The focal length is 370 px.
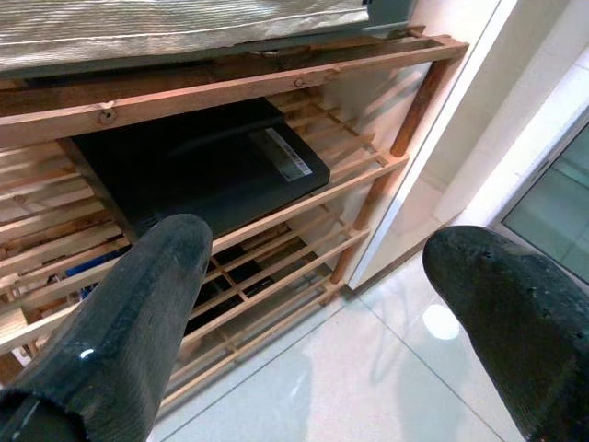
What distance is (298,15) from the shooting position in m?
0.290

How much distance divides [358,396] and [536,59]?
722 mm

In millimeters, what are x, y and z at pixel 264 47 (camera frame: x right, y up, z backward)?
(-24, 132, -290)

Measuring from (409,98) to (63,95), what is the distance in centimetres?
47.7

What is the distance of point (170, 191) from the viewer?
0.396 m

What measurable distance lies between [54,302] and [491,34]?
0.583 metres

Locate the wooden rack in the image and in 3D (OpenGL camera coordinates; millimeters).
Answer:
[276, 79], at (-15, 111, -302)

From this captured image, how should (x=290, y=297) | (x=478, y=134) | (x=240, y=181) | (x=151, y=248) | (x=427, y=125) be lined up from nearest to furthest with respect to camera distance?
(x=151, y=248)
(x=240, y=181)
(x=427, y=125)
(x=478, y=134)
(x=290, y=297)

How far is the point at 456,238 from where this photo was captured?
88mm

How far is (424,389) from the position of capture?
2.704 feet

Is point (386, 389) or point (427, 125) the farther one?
point (386, 389)

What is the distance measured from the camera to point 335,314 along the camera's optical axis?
90.6cm

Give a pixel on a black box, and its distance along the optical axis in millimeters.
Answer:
(203, 165), 430 millimeters

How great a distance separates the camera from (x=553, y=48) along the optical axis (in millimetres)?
661

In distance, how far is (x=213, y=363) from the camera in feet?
2.424

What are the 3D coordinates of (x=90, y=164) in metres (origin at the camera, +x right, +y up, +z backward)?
(-0.224, 0.057, -0.409)

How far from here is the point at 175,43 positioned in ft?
0.784

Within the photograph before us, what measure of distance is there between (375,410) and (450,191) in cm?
50.7
